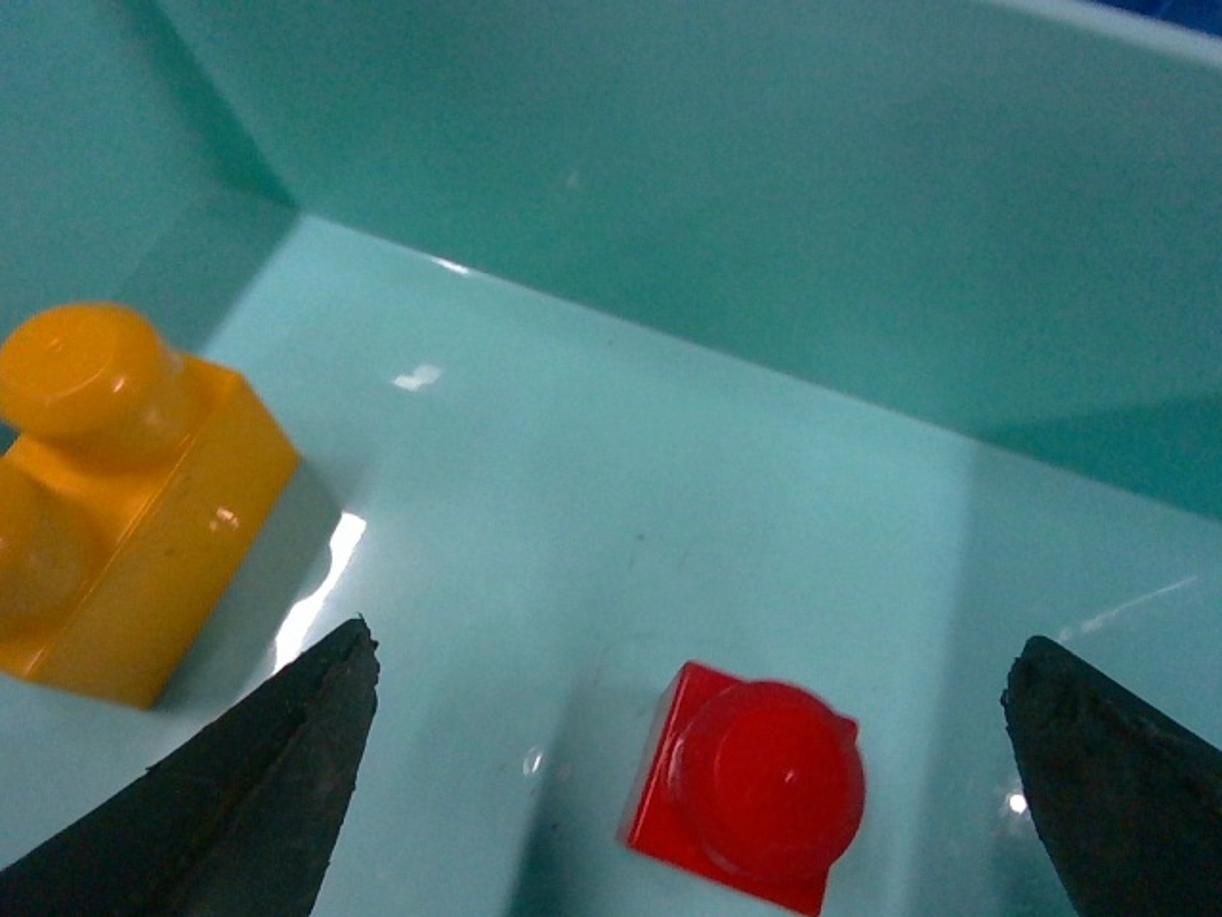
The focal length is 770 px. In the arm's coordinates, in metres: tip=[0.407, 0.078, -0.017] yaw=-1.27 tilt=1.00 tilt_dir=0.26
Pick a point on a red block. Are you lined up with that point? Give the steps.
Red block: at (751, 782)
Spot straight below the gripper: (646, 728)
Error right in the image ≈ 0.010 m
Error up in the image ≈ -0.016 m
Image right, in the arm's axes = (cos(yaw), sin(yaw)) = (cos(-1.27), sin(-1.27)) = (0.296, -0.955)
Image up, in the arm's axes = (-sin(yaw), cos(yaw)) = (0.955, 0.296)
Move = error right · image right + error up · image up = 0.010 · (0.296, -0.955) + (-0.016) · (0.955, 0.296) = (-0.012, -0.014) m
Target = tip + move = (0.407, 0.078) + (-0.012, -0.014) = (0.395, 0.064) m
Length of the move = √((-0.012)² + (-0.014)²) = 0.018 m
Lined up (within 0.02 m)? 0.018 < 0.02, so yes
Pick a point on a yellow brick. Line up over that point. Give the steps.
Yellow brick: at (117, 507)
Spot straight below the gripper: (646, 728)
Error right in the image ≈ -0.095 m
Error up in the image ≈ 0.028 m
Image right, in the arm's axes = (cos(yaw), sin(yaw)) = (cos(-1.27), sin(-1.27)) = (0.296, -0.955)
Image up, in the arm's axes = (-sin(yaw), cos(yaw)) = (0.955, 0.296)
Move = error right · image right + error up · image up = -0.095 · (0.296, -0.955) + 0.028 · (0.955, 0.296) = (-0.001, 0.099) m
Target = tip + move = (0.407, 0.078) + (-0.001, 0.099) = (0.406, 0.177) m
Length of the move = √((-0.001)² + 0.099²) = 0.099 m
Lined up already (within 0.02 m)? 0.099 ≥ 0.02, so no
